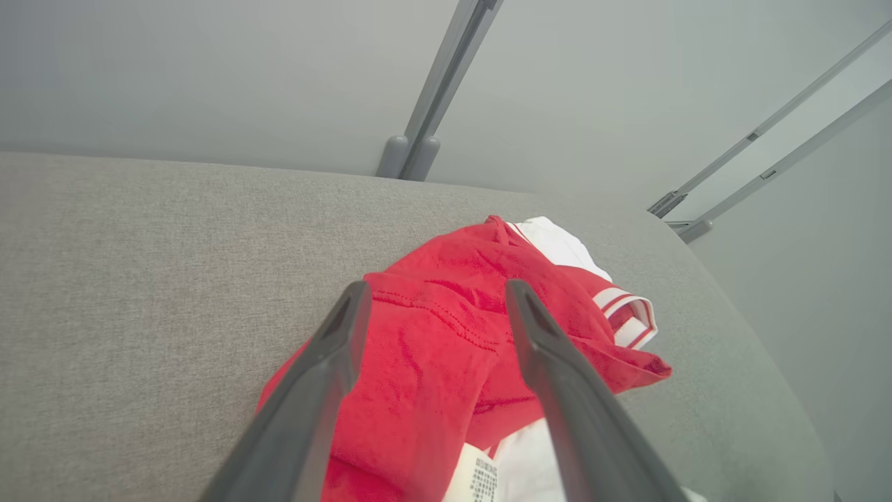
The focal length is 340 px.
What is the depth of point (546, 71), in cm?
60.8
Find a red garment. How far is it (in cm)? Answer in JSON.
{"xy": [441, 396], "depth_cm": 15.8}
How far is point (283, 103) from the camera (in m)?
0.49
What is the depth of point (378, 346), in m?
0.17
